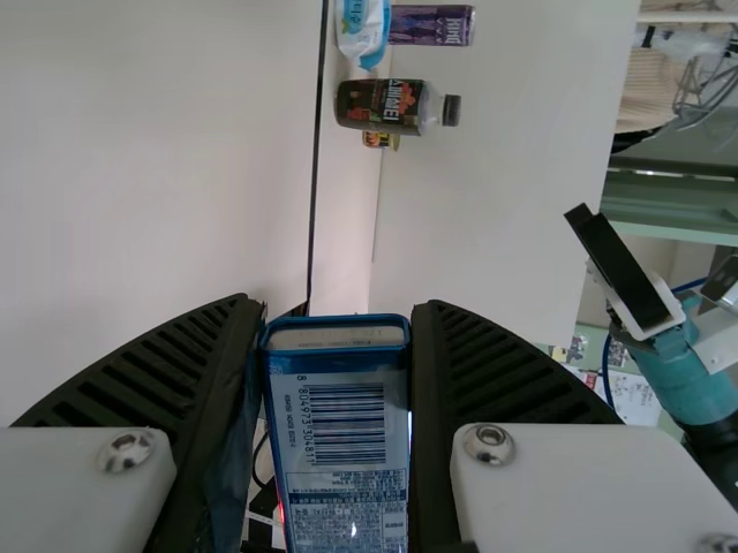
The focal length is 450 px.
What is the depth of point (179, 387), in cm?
8.7
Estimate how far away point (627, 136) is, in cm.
137.5
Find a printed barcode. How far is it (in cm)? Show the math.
Location: (347, 411)
Edges: (311, 425), (384, 423)
Span in the image = √((384 − 311)² + (425 − 423)²) = 73 px
Physical span ≈ 1.8 cm
Depth = focal length × physical span / span in the image = 450 × 1.8 / 73 = 11.1 cm
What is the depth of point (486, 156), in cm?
77.8
